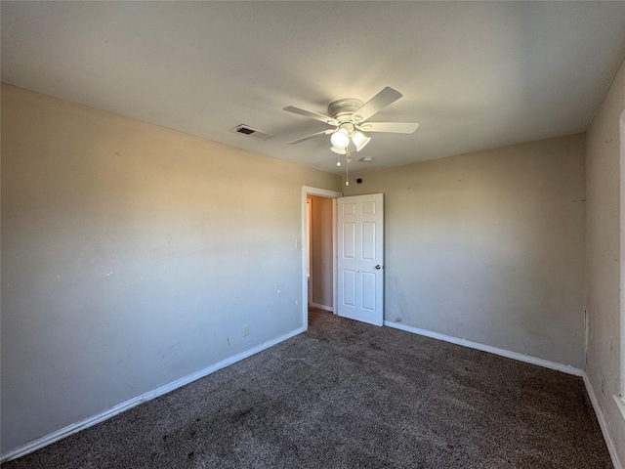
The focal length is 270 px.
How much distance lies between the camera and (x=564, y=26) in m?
1.28

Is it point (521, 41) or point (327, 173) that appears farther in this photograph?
point (327, 173)

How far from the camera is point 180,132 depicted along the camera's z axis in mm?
2590

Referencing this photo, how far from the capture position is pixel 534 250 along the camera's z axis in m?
2.92

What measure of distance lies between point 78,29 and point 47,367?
2.15 meters

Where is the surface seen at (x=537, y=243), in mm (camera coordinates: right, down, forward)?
(2421, 100, 2898)

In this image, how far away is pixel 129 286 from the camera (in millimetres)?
2279

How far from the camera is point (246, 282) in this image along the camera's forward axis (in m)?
3.19

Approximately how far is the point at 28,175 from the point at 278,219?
7.53 ft

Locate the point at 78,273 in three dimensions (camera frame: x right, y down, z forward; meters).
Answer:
(-1.76, 0.29, 2.03)

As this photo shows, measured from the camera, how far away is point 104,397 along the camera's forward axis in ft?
7.06

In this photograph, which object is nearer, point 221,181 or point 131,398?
point 131,398

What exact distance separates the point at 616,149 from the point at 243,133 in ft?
9.17

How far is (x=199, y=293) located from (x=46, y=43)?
2.11 m

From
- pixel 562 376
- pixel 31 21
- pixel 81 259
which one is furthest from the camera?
pixel 562 376

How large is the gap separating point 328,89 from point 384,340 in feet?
10.1

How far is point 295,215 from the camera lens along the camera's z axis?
3.79 metres

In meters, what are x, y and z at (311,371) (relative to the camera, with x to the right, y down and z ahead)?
(-0.02, 1.43, 2.81)

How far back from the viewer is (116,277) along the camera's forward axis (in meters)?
2.21

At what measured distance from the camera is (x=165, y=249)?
251 cm

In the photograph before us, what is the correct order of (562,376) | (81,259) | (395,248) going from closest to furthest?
1. (81,259)
2. (562,376)
3. (395,248)

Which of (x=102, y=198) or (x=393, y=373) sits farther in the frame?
(x=393, y=373)

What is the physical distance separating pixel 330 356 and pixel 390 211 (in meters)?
2.23
